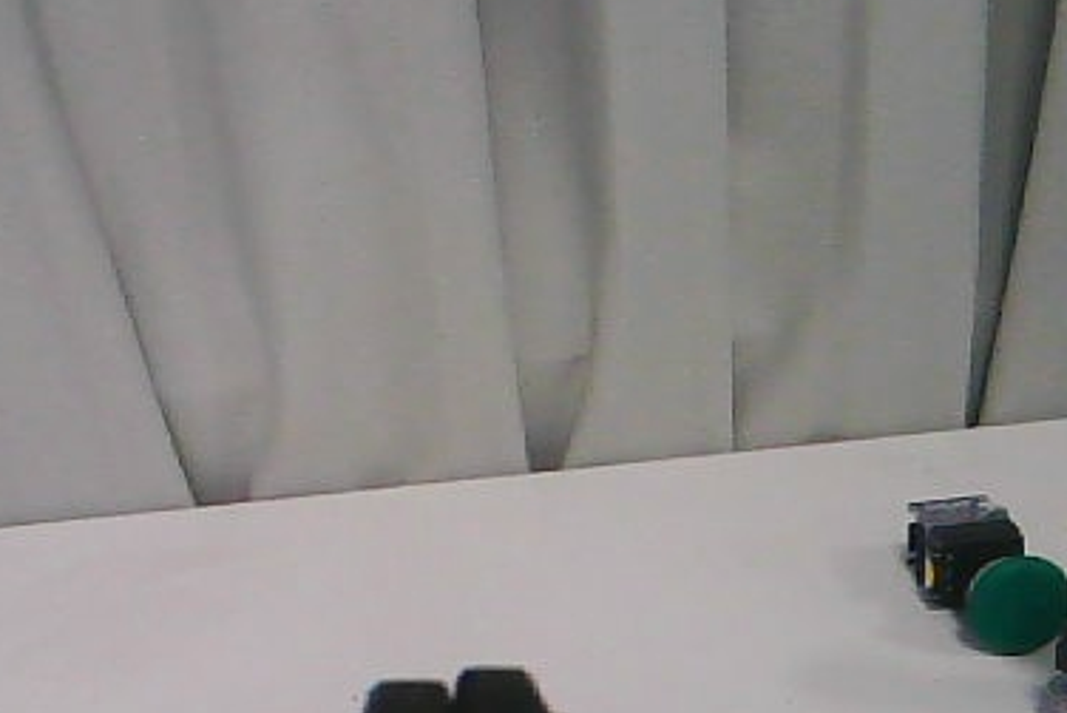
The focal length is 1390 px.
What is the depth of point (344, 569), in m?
0.618
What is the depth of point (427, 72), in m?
0.596
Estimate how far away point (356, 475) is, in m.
0.688
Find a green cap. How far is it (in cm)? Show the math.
Location: (1020, 600)
Endpoints: (1017, 558), (1017, 651)
Size in the image = 651 - 558 = 93 px
Real size: about 3.4 cm
Distance = focal length * real size / size in the image = 1390 * 3.4 / 93 = 50.8 cm
